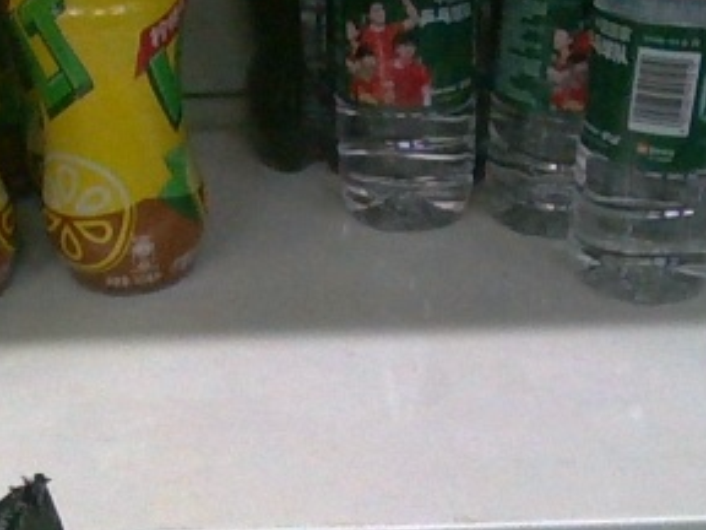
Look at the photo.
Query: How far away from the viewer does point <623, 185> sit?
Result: 38.2 cm
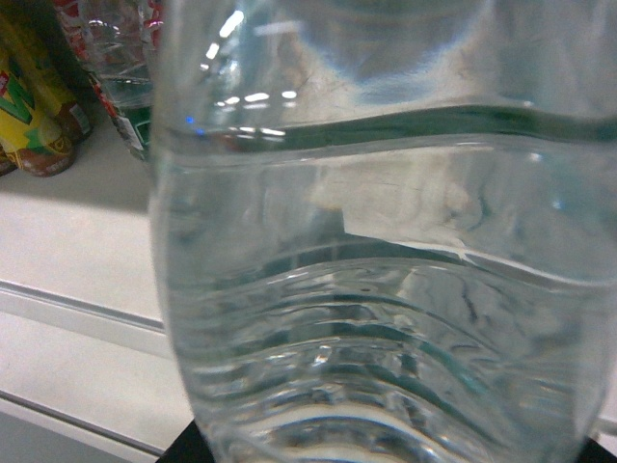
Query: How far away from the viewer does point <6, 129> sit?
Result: 42.1 cm
